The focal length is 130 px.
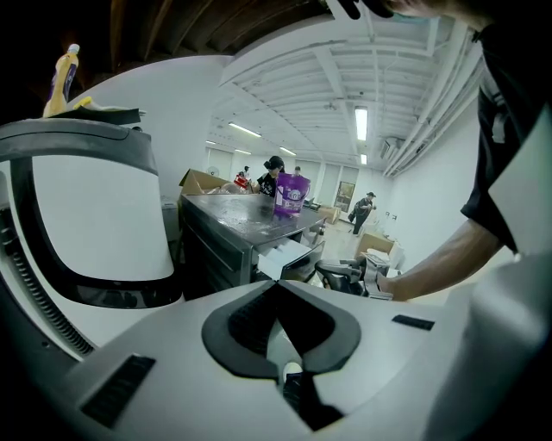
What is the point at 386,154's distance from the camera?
8.629 feet

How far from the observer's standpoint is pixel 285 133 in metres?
3.794

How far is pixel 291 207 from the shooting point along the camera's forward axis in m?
0.580

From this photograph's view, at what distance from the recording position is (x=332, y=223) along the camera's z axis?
15.601 feet

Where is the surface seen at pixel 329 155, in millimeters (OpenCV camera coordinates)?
(2116, -2439, 4498)

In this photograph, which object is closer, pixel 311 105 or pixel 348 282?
pixel 348 282

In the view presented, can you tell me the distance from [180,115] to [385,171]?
5.460 m

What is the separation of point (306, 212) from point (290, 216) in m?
0.177

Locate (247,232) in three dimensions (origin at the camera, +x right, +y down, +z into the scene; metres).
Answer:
(-0.066, 0.035, 0.315)

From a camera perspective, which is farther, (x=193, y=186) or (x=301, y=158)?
(x=301, y=158)

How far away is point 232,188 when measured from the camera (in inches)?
38.60

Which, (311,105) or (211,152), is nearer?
(311,105)

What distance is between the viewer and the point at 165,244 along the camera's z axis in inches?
11.50

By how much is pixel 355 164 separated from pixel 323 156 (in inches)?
50.98

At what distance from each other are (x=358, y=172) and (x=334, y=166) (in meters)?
0.982

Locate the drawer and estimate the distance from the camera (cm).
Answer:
[284,257], 31.5 cm

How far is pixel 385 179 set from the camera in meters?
3.894

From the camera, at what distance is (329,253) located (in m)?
2.491
